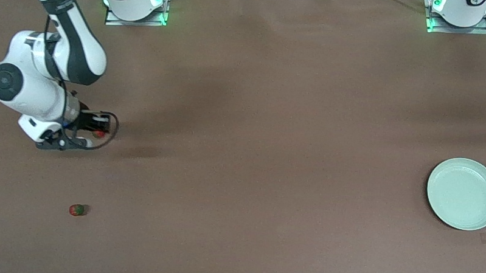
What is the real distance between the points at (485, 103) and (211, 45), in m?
0.84
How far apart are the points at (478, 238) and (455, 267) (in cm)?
10.2
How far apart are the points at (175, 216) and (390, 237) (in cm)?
57.0
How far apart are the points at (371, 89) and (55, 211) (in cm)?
94.3
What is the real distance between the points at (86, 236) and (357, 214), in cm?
71.8
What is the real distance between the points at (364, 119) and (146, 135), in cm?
62.9
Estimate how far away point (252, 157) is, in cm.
111.3
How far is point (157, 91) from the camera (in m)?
1.18
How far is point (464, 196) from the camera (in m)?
1.07
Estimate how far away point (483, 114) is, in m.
1.15
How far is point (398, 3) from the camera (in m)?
1.27
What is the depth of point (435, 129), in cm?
113.5
